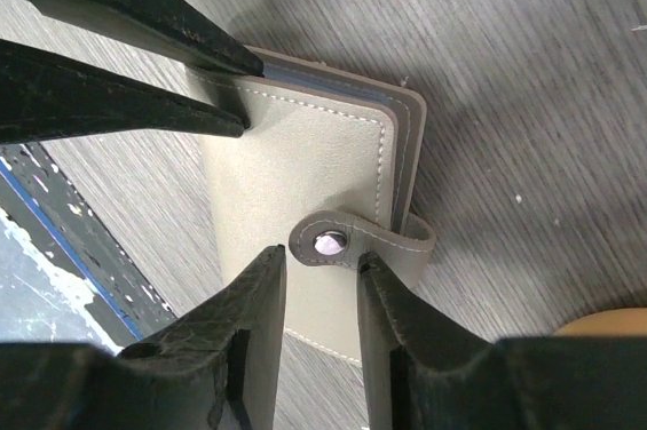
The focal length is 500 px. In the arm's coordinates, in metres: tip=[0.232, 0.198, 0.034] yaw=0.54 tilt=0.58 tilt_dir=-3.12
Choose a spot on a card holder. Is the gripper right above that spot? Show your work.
Card holder: pixel (323, 157)
Spot straight below the gripper: (320, 259)
Gap right in the picture ≈ -0.004 m
Gap up in the picture ≈ 0.030 m
Picture right, in the arm's axes = (cos(yaw), sin(yaw)) = (cos(0.54), sin(0.54)) = (0.858, 0.514)
Picture up, in the arm's axes = (-sin(yaw), cos(yaw)) = (-0.514, 0.858)
Move = gap right × picture right + gap up × picture up = -0.004 × (0.858, 0.514) + 0.030 × (-0.514, 0.858) = (-0.019, 0.024) m
Goal = tip + move = (0.232, 0.198) + (-0.019, 0.024) = (0.213, 0.222) m
Distance to move = √((-0.019)² + 0.024²) = 0.031 m
Lined up (within 0.02 m)? 0.031 ≥ 0.02, so no
